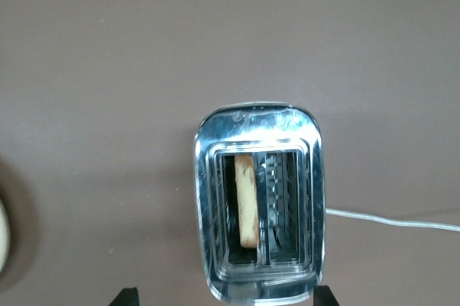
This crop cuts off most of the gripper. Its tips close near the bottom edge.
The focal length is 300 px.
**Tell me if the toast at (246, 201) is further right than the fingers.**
yes

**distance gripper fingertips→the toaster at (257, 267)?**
20.9 cm

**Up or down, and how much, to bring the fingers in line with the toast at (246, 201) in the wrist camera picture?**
up: 1.8 cm

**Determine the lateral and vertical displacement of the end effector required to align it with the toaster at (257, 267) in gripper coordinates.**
right: 2.7 cm, down: 6.7 cm

